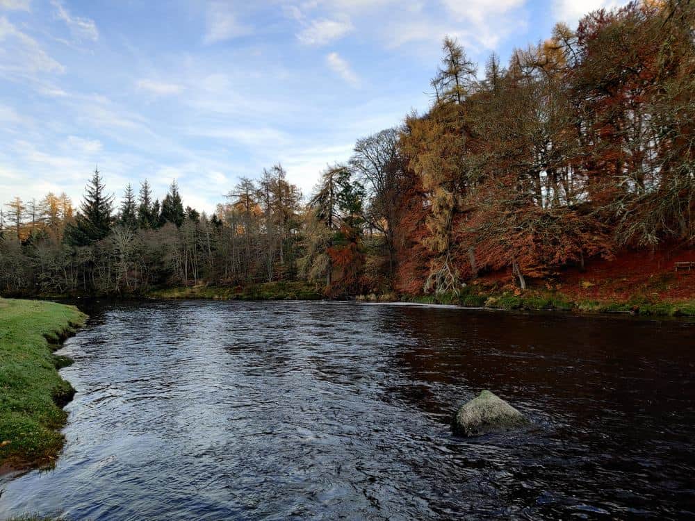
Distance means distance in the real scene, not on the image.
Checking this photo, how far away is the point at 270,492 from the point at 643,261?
33.2 meters

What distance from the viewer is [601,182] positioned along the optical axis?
2720 cm

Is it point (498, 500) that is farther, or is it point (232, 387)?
point (232, 387)

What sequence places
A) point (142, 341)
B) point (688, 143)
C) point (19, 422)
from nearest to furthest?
1. point (19, 422)
2. point (688, 143)
3. point (142, 341)

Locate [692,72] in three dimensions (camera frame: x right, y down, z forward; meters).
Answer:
(15.72, -8.57, 17.42)

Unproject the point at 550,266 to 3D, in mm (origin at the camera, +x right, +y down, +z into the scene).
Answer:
(16914, 493, 31922)

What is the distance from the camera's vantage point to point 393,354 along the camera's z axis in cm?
1474

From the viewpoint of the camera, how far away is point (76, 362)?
46.8 feet

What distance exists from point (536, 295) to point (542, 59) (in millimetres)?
25208

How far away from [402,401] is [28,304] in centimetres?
3283

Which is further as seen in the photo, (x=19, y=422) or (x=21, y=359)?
(x=21, y=359)

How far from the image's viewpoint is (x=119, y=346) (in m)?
17.4

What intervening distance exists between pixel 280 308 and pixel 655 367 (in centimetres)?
3064

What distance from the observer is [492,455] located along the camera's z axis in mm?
6629

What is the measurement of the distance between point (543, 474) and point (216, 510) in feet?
16.1

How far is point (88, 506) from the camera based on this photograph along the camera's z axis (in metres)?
5.34

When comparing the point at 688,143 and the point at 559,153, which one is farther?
the point at 559,153

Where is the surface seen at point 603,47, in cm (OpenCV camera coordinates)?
(1910, -1589, 2852)

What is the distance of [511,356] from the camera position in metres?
13.8

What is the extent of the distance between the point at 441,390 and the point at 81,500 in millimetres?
7886

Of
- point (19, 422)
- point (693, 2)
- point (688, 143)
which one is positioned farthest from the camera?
point (688, 143)

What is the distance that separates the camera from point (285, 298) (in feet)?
172

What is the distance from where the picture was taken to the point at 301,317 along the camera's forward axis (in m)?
28.6
